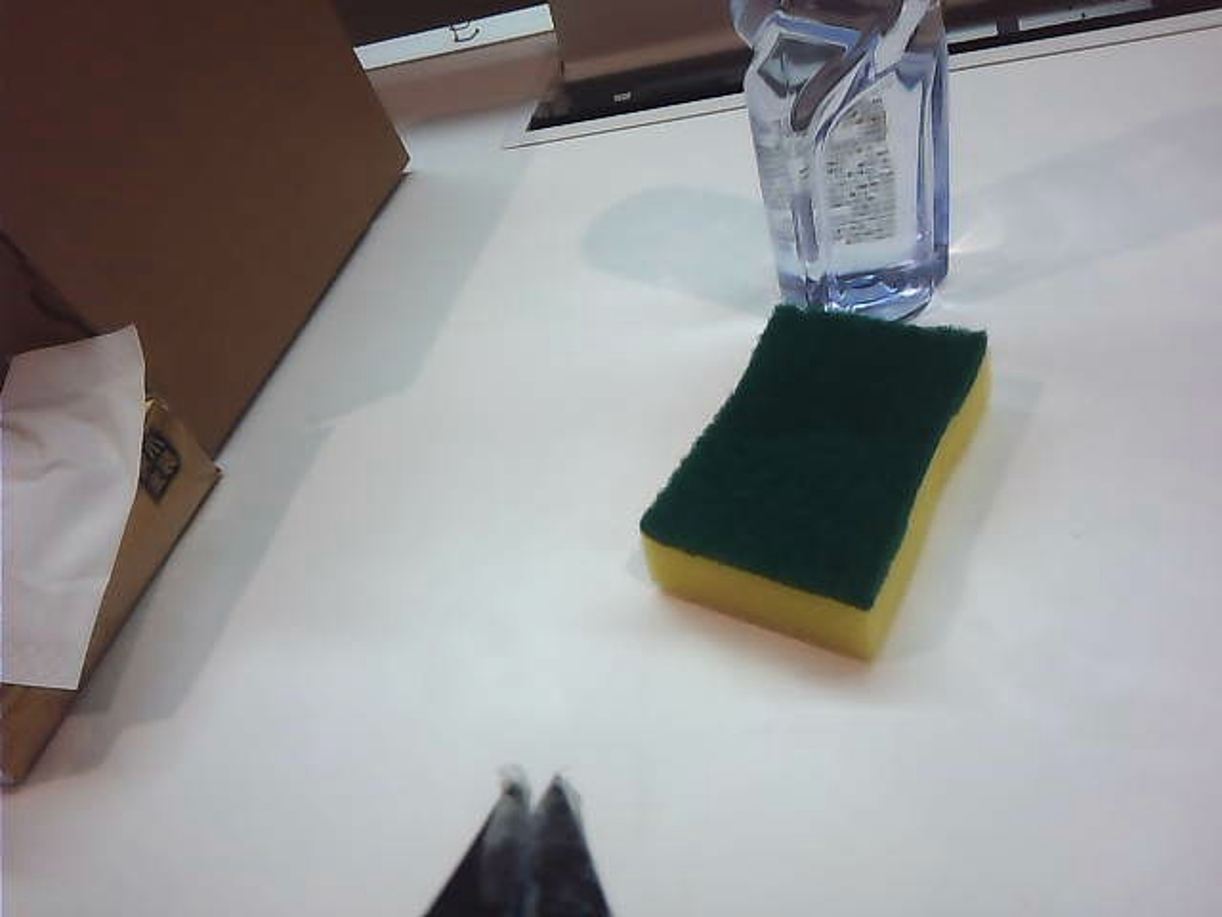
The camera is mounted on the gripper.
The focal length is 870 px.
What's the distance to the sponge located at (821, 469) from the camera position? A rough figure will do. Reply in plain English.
The depth is 25 cm.
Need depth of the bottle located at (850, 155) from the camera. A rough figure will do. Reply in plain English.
I'd estimate 27 cm.
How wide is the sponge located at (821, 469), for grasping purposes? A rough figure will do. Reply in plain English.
That'd be about 7 cm.
